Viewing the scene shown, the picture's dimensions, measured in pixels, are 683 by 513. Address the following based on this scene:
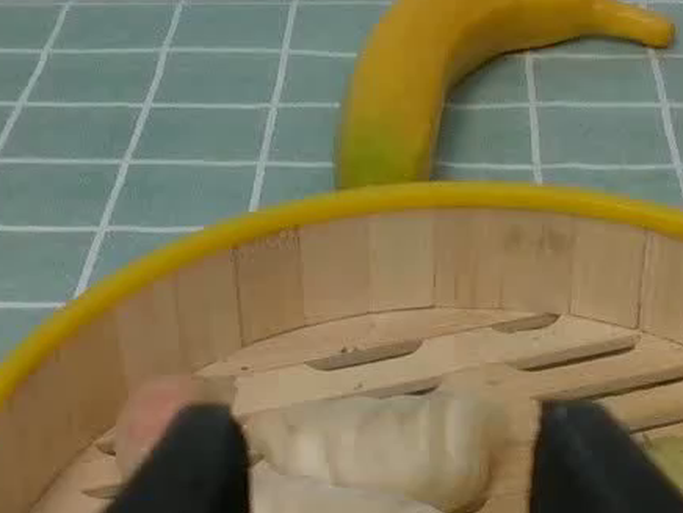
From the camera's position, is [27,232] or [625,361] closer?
[625,361]

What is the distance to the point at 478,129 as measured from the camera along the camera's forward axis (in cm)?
49.5

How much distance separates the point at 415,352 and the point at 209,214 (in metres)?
0.111

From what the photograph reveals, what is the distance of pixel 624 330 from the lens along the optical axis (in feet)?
1.257

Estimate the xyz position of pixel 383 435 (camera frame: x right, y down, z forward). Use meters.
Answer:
(0.010, 0.041, 0.328)

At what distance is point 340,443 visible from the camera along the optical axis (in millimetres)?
330

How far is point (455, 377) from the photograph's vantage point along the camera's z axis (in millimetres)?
373

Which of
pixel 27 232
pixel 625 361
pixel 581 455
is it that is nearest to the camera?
pixel 581 455

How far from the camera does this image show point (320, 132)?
0.502 m

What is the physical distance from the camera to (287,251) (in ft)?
1.242

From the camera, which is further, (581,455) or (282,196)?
(282,196)

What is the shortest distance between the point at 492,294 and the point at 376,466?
83 mm

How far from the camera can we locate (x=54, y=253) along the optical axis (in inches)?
17.83

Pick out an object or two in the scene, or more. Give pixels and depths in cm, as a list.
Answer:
- steamer [450, 201]: 37.9 cm

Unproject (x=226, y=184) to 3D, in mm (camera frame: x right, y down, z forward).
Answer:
(-39, -24, 478)

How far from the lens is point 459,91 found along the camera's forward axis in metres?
0.514

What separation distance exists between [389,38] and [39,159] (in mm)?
131

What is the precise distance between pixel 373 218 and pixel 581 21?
0.189 meters
